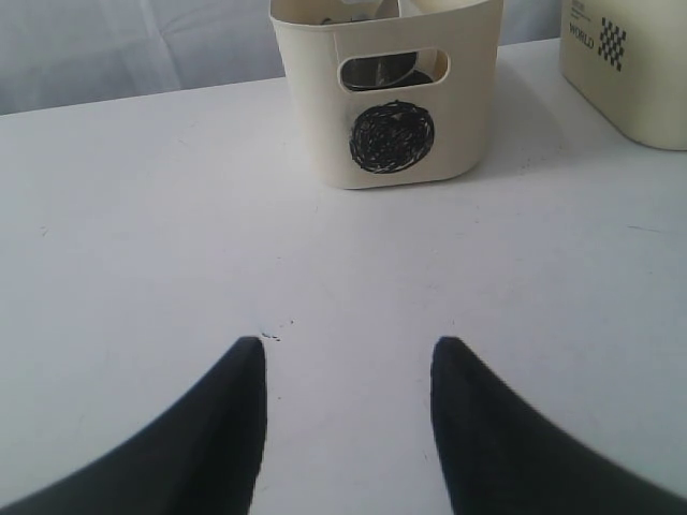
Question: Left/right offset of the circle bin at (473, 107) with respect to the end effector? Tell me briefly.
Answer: 10.0 centimeters to the right.

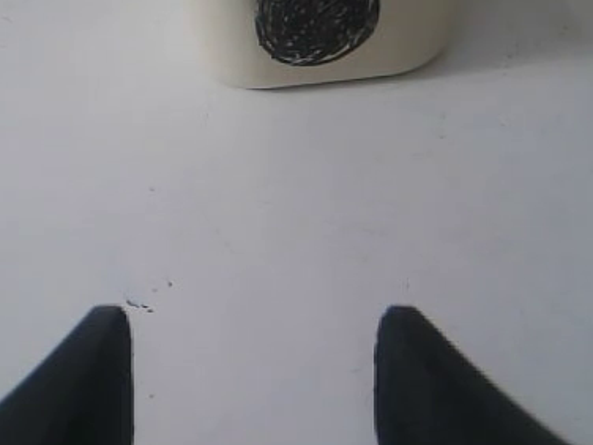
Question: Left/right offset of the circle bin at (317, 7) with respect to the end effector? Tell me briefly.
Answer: 3.7 centimeters to the right.

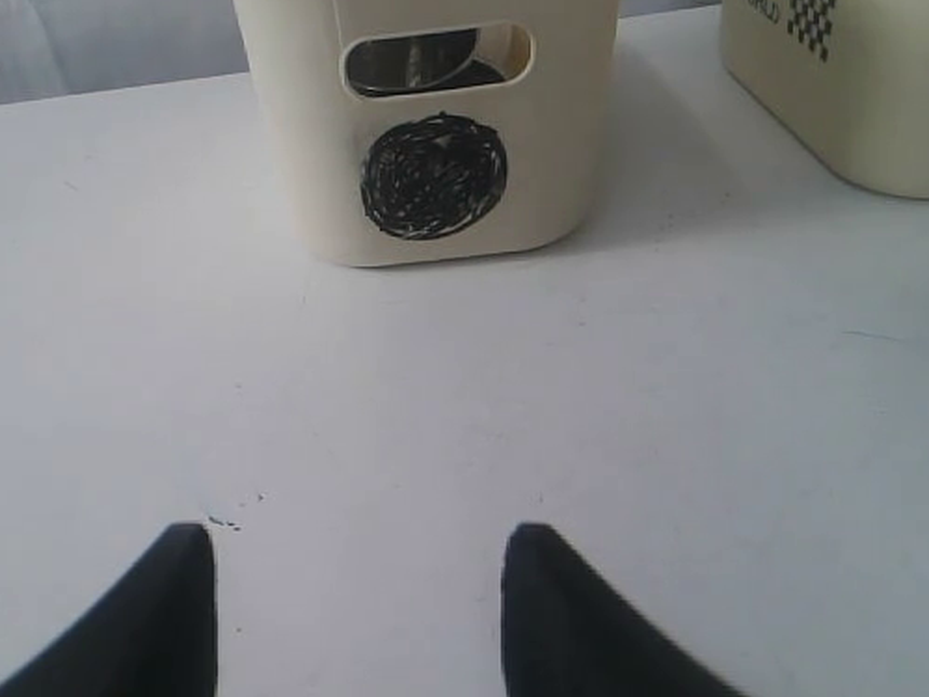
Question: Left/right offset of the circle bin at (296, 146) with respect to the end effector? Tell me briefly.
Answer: 2.3 centimeters to the left.

